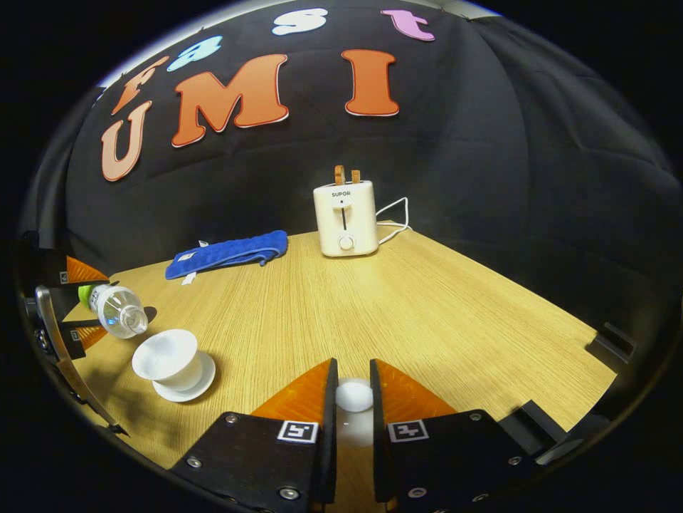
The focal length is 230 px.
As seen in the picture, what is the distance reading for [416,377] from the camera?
171mm

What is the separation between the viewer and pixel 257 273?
47.6 cm

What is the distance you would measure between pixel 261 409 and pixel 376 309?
0.233m

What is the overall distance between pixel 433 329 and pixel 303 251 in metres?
0.417

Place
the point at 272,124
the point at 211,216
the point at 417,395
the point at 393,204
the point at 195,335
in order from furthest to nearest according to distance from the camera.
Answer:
the point at 393,204 → the point at 211,216 → the point at 272,124 → the point at 195,335 → the point at 417,395

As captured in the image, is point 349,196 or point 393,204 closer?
point 349,196

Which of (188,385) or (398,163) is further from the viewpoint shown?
(398,163)

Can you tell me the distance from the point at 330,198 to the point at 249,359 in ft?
1.188

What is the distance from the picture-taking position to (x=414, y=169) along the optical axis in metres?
0.686

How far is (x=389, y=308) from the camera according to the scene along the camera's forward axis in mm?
295

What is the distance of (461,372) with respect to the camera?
0.164 metres

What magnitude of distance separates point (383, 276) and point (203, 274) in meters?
0.437

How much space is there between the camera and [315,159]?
63.0cm

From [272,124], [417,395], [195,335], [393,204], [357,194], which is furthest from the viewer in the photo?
[393,204]

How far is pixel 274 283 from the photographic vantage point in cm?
41.9

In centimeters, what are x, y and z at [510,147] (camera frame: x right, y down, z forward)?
(48.4, -36.7, 44.8)

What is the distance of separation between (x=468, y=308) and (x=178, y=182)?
0.824 meters

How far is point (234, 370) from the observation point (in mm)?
199

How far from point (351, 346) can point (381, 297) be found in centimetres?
11.5

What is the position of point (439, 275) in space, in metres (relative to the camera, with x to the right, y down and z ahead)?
(0.168, 0.036, 0.367)

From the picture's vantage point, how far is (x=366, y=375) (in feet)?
0.605

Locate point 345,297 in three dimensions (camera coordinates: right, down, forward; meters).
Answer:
(0.006, 0.070, 0.340)

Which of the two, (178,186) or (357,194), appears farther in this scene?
(178,186)
